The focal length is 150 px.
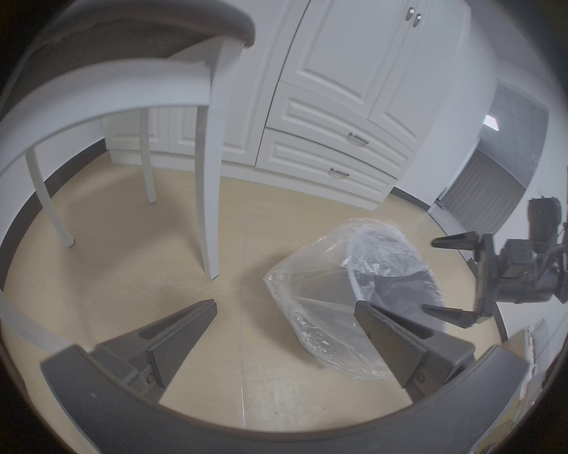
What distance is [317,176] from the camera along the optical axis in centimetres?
72.4

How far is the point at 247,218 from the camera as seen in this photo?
21.07 inches

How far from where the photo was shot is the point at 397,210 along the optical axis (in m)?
1.166

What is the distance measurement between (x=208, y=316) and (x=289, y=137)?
2.156 feet

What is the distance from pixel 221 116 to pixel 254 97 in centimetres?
48.2

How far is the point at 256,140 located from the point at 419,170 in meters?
1.765

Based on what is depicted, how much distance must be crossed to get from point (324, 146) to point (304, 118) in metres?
0.151

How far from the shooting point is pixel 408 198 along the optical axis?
157.1cm

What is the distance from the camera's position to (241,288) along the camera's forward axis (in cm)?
35.3

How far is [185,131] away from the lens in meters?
0.499

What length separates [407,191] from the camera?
1.496 metres

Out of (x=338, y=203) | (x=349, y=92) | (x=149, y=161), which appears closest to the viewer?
(x=149, y=161)

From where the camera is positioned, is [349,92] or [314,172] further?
[314,172]

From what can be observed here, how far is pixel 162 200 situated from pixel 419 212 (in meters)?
2.394

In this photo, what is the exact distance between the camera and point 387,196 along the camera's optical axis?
132.2 centimetres

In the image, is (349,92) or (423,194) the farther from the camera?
(423,194)

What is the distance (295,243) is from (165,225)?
42.5 centimetres

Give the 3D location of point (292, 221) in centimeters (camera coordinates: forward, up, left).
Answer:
(59.9, 2.3, -3.7)

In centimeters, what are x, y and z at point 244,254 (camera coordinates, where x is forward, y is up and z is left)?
(42.7, -7.7, 11.1)

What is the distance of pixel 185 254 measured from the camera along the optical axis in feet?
1.196

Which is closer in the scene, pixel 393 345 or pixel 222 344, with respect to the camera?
pixel 393 345

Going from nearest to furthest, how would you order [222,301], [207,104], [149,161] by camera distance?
1. [207,104]
2. [222,301]
3. [149,161]

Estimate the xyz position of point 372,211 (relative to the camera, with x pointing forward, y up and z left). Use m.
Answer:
(0.935, 0.110, -0.598)
